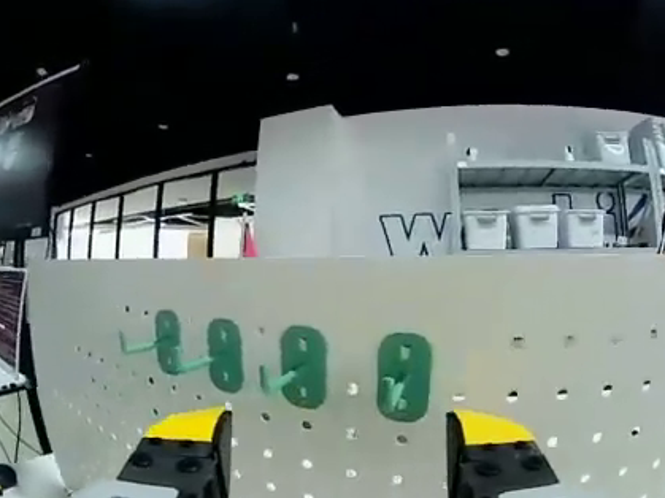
Question: does the surface at (x=292, y=29) sit closer to the lens than the surface at (x=416, y=424) does
A. No B. Yes
Answer: A

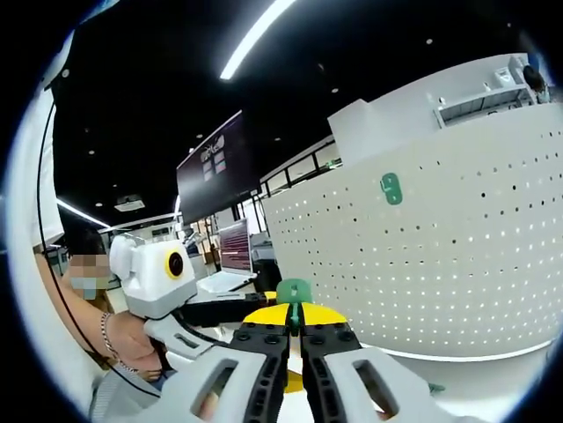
Question: does the surface at (x=228, y=123) sit closer to the lens than the surface at (x=417, y=329) does
A. Yes B. No
Answer: B

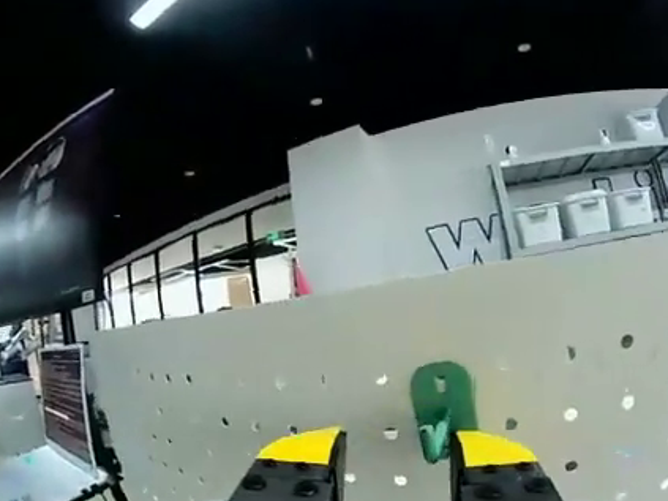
Question: does the surface at (x=321, y=180) sit closer to the lens than the surface at (x=158, y=406) does
A. No B. Yes
Answer: A

